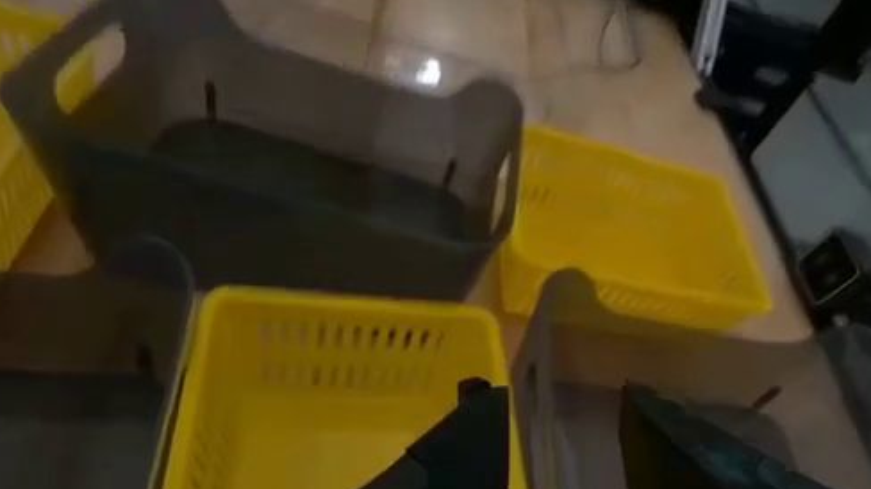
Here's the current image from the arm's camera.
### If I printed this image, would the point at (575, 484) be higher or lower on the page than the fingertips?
Lower.

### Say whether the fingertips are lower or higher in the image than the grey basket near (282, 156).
Lower.

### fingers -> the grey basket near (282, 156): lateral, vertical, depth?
15.6 centimeters left, 2.5 centimeters up and 26.8 centimeters forward.

